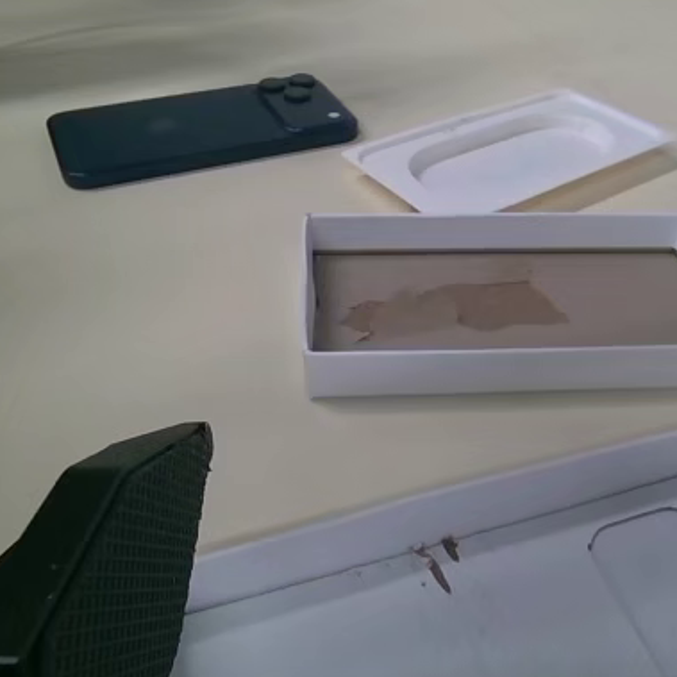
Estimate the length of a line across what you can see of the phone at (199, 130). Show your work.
Physical span ≈ 15.5 cm
Edge pixels: (55, 154), (344, 106)
Span in the image = √((344 − 55)² + (154 − 106)²) = 293 px
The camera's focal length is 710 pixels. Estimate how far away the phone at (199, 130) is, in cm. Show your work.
Distance = focal length × physical span / span in the image = 710 × 15.5 / 293 = 37.6 cm
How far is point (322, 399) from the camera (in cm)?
25.0
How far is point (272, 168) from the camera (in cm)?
37.0
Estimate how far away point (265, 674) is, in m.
0.18
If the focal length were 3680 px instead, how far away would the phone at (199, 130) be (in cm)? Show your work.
Distance = focal length × physical span / span in the image = 3680 × 15.5 / 293 = 194.7 cm
